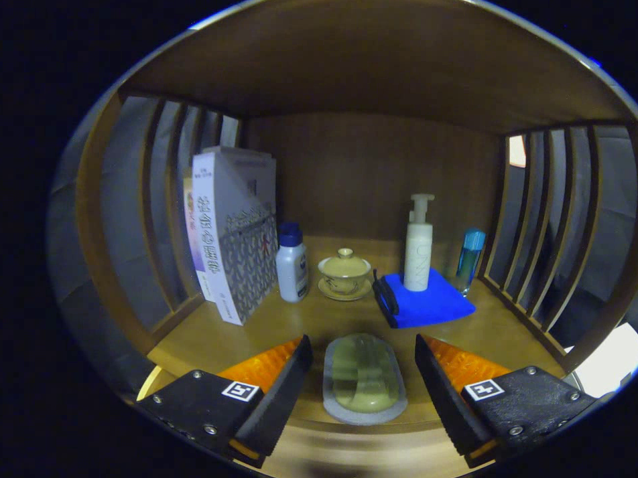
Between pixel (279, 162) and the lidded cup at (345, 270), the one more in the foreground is the lidded cup at (345, 270).
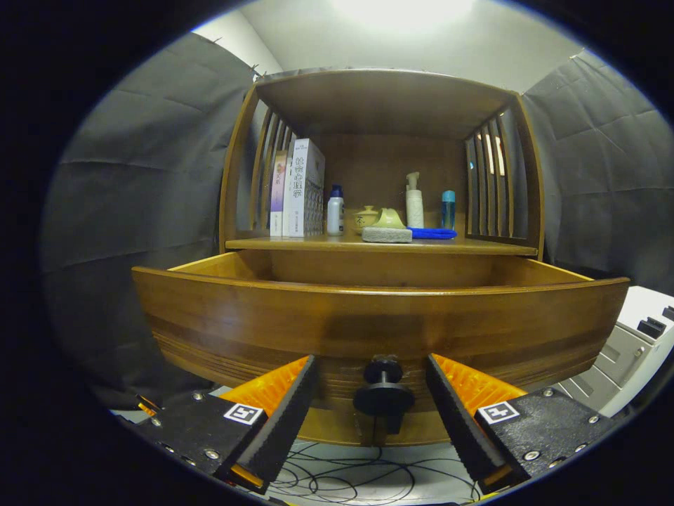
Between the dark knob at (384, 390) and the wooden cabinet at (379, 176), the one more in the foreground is the dark knob.
